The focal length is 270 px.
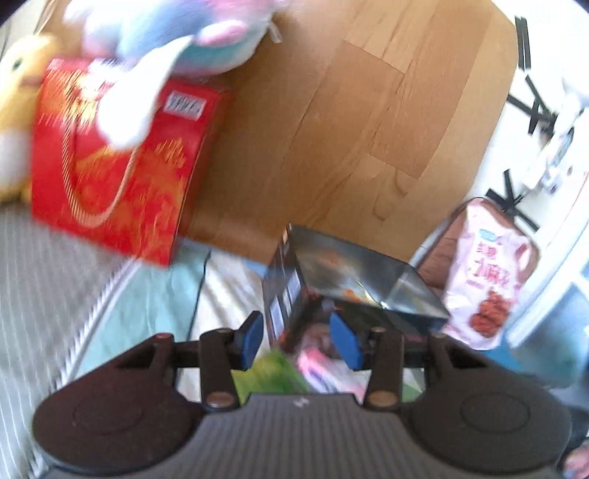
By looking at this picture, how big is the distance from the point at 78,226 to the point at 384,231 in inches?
15.69

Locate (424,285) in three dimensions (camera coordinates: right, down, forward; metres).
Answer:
(0.162, 0.043, 0.334)

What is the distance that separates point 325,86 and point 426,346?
284mm

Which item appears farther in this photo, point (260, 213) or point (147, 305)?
point (260, 213)

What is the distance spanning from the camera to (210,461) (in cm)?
3.6

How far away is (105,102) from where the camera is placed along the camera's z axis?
0.13 m

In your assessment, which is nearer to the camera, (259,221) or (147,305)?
(147,305)

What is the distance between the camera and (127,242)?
0.783 feet

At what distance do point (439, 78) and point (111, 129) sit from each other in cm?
35.3

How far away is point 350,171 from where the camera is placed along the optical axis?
0.33 meters

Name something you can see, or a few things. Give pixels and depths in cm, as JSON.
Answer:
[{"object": "pink packet", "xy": [324, 369], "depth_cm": 24.0}, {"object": "shiny raised lid", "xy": [353, 265], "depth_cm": 28.1}, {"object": "green packet", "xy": [269, 376], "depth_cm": 20.6}, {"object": "red gift box", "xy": [118, 173], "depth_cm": 20.1}, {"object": "wooden panel", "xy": [350, 129], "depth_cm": 29.6}, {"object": "pink-white snack bag", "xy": [486, 273], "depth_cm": 34.4}]

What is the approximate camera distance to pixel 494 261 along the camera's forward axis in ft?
1.13

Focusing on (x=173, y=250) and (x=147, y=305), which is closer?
(x=147, y=305)

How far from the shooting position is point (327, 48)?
0.24m

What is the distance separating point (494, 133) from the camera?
316 mm

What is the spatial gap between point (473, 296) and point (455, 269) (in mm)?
52

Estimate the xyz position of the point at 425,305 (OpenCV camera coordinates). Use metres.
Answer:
(0.136, 0.058, 0.276)

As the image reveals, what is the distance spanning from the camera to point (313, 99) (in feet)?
0.90
